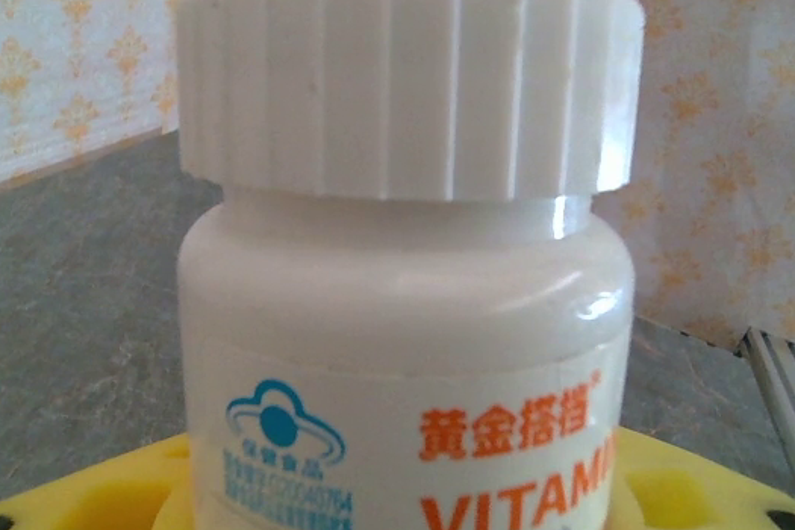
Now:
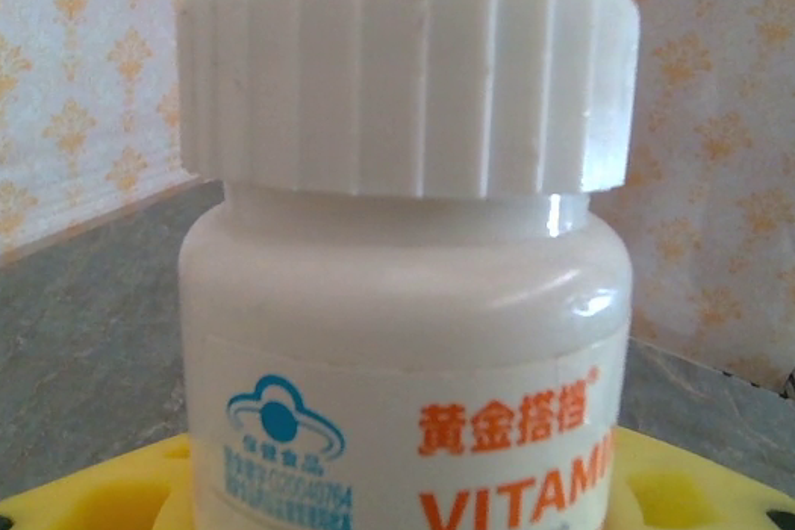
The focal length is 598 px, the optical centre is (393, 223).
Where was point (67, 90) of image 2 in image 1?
[6, 28]
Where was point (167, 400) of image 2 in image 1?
[114, 354]
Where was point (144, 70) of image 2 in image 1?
[93, 11]
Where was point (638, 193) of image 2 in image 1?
hidden
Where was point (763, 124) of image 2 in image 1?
[731, 85]
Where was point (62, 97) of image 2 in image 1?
[1, 36]
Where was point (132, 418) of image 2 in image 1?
[76, 372]
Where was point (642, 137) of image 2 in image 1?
hidden
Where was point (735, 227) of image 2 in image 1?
[698, 189]
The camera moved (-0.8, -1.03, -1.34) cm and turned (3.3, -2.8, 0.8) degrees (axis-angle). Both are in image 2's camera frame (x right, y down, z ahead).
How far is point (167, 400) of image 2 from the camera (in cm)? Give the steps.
Same point in image 1: (114, 354)
Lens distortion: small
Corrected for the turn = (114, 354) rotated by (-3.3, 2.8, -0.8) degrees = (147, 391)
Shift in x = 147 - 167 = -20 px
Pixels from centre = 147 - 393 = -246 px
Depth = (focal length * move right - pixels from centre * move ahead) / shift = (598 * (-0.8) - (-246) * (-1.34)) / (-20) = (-478.4 - 329.64) / (-20) = -808.04 / (-20) = 40.4 cm
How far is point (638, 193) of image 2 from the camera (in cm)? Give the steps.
Same point in image 1: hidden, so can't triangulate
Depth by eye ≈ 67.4 cm
